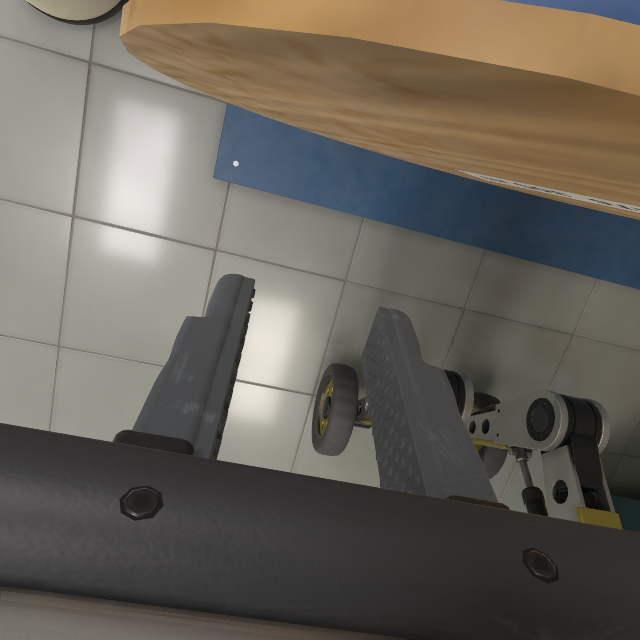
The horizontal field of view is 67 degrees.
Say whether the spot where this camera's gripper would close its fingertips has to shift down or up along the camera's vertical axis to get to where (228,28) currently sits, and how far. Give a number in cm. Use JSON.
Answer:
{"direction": "up", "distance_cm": 8.4}

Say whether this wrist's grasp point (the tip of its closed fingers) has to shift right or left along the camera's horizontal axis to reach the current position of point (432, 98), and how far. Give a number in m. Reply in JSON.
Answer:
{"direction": "right", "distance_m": 0.040}

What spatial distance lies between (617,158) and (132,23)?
186 mm

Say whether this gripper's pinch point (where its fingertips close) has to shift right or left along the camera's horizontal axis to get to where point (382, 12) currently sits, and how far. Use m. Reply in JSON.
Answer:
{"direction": "right", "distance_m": 0.017}

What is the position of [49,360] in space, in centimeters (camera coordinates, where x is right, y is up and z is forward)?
(-62.6, -9.4, 112.6)

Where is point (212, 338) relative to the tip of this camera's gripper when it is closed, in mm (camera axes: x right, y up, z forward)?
(-21, -4, -42)

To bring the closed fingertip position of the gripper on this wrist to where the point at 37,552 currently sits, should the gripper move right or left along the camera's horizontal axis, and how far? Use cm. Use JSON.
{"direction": "left", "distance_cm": 2.5}

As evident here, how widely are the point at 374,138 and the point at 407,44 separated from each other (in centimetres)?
25.6

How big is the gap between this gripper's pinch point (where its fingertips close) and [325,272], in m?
0.98

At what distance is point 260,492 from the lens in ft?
0.20

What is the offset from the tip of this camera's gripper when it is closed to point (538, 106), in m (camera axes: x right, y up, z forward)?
(0.062, 0.058, -0.021)

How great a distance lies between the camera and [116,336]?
1.12 meters

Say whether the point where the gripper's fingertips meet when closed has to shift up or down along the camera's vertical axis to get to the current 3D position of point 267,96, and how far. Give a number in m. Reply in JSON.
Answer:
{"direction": "up", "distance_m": 0.128}

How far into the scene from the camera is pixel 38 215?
1.02 metres

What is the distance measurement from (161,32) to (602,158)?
0.553ft

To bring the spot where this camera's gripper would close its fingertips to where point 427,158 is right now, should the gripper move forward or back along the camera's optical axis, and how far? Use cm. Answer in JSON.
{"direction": "forward", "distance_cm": 25.2}

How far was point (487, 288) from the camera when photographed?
1.18 m

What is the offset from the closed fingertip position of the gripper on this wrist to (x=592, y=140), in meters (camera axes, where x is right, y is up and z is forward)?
(0.090, 0.057, 0.003)

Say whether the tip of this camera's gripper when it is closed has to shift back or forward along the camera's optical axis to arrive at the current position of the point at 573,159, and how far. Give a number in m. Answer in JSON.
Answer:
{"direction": "forward", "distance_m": 0.051}

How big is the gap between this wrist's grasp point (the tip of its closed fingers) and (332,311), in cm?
100.2
